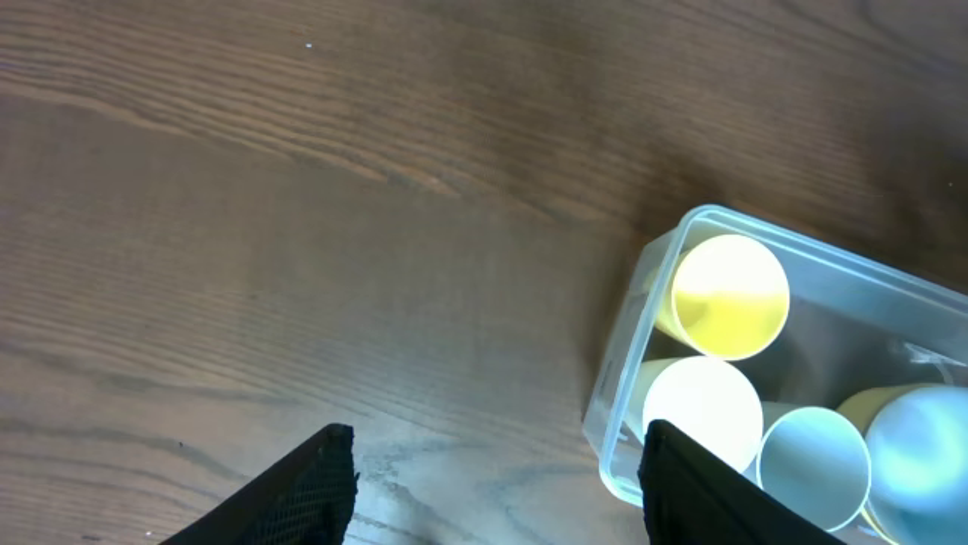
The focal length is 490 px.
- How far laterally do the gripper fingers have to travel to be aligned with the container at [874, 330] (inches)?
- 12.4 in to the right
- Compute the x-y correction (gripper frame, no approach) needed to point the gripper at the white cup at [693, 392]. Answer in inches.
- 5.0 in to the right, 4.9 in down
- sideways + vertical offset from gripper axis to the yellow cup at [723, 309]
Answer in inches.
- 6.3 in to the right, 3.7 in down
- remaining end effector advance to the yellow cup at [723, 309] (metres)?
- 0.216 m
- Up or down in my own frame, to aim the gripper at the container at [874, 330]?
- down
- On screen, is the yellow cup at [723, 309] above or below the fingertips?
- above
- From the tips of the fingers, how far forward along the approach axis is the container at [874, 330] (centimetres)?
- 26.5 cm
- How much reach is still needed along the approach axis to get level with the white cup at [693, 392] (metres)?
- 0.167 m
